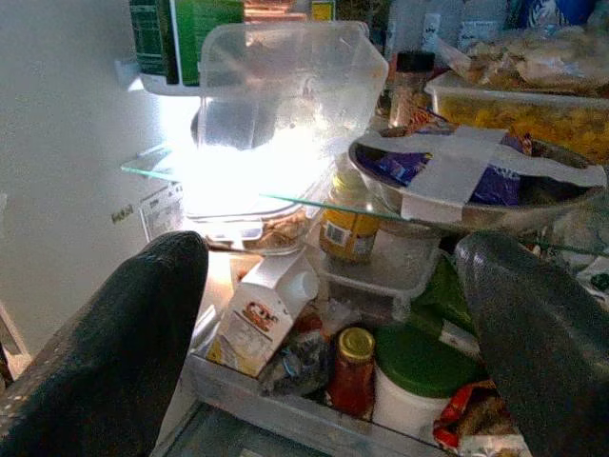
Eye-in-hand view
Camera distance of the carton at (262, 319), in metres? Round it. approximately 0.38 metres
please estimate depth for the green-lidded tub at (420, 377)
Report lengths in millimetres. approximately 361 millimetres
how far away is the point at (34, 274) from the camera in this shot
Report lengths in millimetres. approximately 294 millimetres
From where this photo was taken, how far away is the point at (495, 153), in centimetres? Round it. approximately 26 centimetres
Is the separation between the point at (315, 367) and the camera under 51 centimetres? yes
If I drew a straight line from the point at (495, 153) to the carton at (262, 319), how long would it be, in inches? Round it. approximately 10 inches
